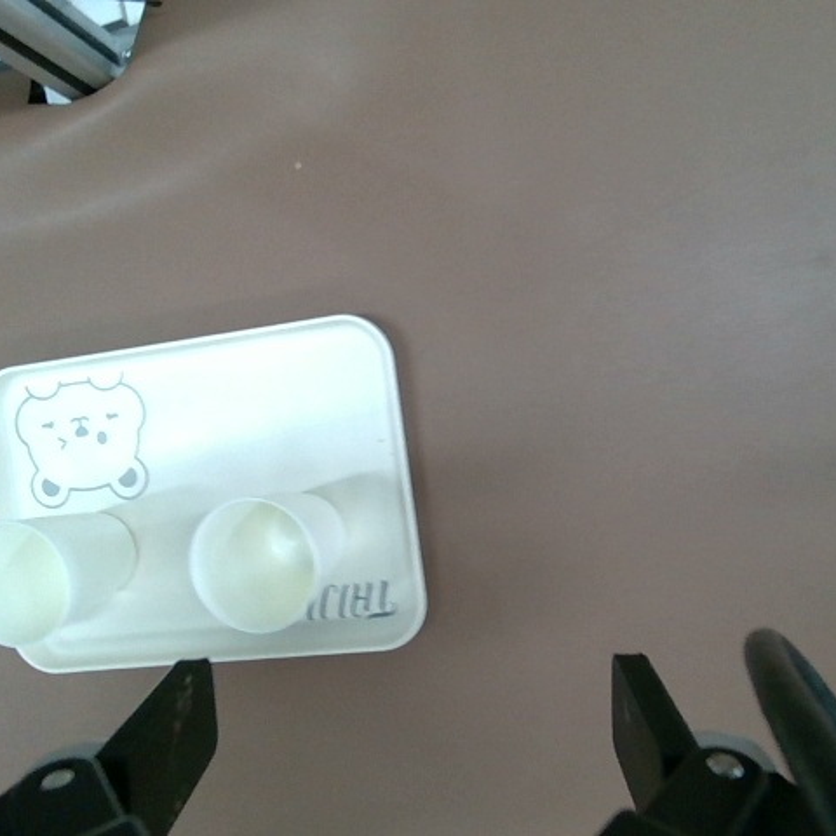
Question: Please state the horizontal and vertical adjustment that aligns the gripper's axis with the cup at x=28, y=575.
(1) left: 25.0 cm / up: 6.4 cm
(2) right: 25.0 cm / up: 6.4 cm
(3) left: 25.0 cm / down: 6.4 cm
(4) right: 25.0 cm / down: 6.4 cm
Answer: (3) left: 25.0 cm / down: 6.4 cm

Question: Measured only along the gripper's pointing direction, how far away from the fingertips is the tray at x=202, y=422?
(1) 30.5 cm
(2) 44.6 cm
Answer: (1) 30.5 cm

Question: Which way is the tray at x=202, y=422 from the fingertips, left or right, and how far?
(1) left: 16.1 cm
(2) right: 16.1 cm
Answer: (1) left: 16.1 cm

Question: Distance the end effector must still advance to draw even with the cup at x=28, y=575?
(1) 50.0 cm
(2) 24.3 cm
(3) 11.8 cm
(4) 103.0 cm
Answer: (2) 24.3 cm

